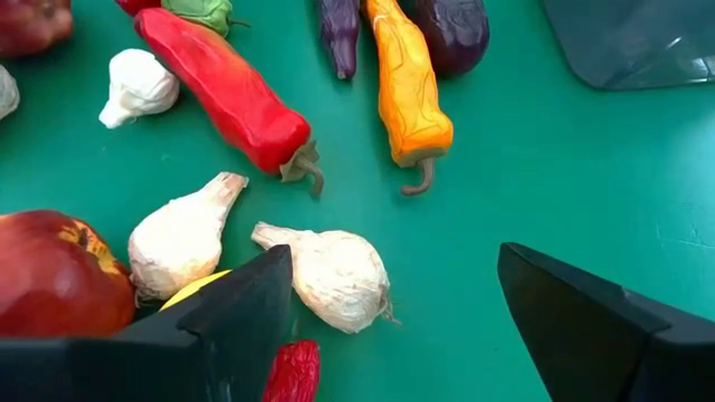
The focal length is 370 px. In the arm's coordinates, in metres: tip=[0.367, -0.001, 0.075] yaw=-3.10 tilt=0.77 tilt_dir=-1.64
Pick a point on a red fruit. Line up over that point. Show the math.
Red fruit: pixel (56, 280)
Spot straight below the gripper: (370, 290)
Error right in the picture ≈ -0.105 m
Error up in the picture ≈ -0.005 m (measured parallel to the ground, though from here the point appears above the landing spot)
Picture right, in the arm's axes = (cos(yaw), sin(yaw)) = (cos(-3.10), sin(-3.10)) = (-0.999, -0.042)
Picture up, in the arm's axes = (-sin(yaw), cos(yaw)) = (0.042, -0.999)
Move = error right · picture right + error up · picture up = -0.105 · (-0.999, -0.042) + (-0.005) · (0.042, -0.999) = (0.105, 0.009) m
Target = tip + move = (0.367, -0.001) + (0.105, 0.009) = (0.472, 0.008) m
Distance to move = √(0.105² + 0.009²) = 0.105 m
Lined up before moving (within 0.02 m)? 0.105 ≥ 0.02, so no
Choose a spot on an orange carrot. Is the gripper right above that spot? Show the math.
Orange carrot: pixel (408, 94)
Spot straight below the gripper: (370, 290)
Error right in the picture ≈ 0.022 m
Error up in the picture ≈ 0.107 m
Picture right, in the arm's axes = (cos(yaw), sin(yaw)) = (cos(-3.10), sin(-3.10)) = (-0.999, -0.042)
Picture up, in the arm's axes = (-sin(yaw), cos(yaw)) = (0.042, -0.999)
Move = error right · picture right + error up · picture up = 0.022 · (-0.999, -0.042) + 0.107 · (0.042, -0.999) = (-0.017, -0.108) m
Target = tip + move = (0.367, -0.001) + (-0.017, -0.108) = (0.350, -0.109) m
Distance to move = √((-0.017)² + (-0.108)²) = 0.109 m
Lined up (within 0.02 m)? 0.109 ≥ 0.02, so no
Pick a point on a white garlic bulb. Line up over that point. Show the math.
White garlic bulb: pixel (330, 274)
Spot straight below the gripper: (370, 290)
Error right in the picture ≈ -0.017 m
Error up in the picture ≈ 0.006 m
Picture right, in the arm's axes = (cos(yaw), sin(yaw)) = (cos(-3.10), sin(-3.10)) = (-0.999, -0.042)
Picture up, in the arm's axes = (-sin(yaw), cos(yaw)) = (0.042, -0.999)
Move = error right · picture right + error up · picture up = -0.017 · (-0.999, -0.042) + 0.006 · (0.042, -0.999) = (0.017, -0.005) m
Target = tip + move = (0.367, -0.001) + (0.017, -0.005) = (0.384, -0.006) m
Distance to move = √(0.017² + (-0.005)²) = 0.018 m
Lined up before moving (within 0.02 m)? 0.018 < 0.02, so yes
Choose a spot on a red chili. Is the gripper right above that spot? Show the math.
Red chili: pixel (225, 89)
Spot straight below the gripper: (370, 290)
Error right in the picture ≈ -0.075 m
Error up in the picture ≈ 0.100 m
Picture right, in the arm's axes = (cos(yaw), sin(yaw)) = (cos(-3.10), sin(-3.10)) = (-0.999, -0.042)
Picture up, in the arm's axes = (-sin(yaw), cos(yaw)) = (0.042, -0.999)
Move = error right · picture right + error up · picture up = -0.075 · (-0.999, -0.042) + 0.100 · (0.042, -0.999) = (0.079, -0.097) m
Target = tip + move = (0.367, -0.001) + (0.079, -0.097) = (0.446, -0.098) m
Distance to move = √(0.079² + (-0.097)²) = 0.125 m
Lined up (within 0.02 m)? 0.125 ≥ 0.02, so no
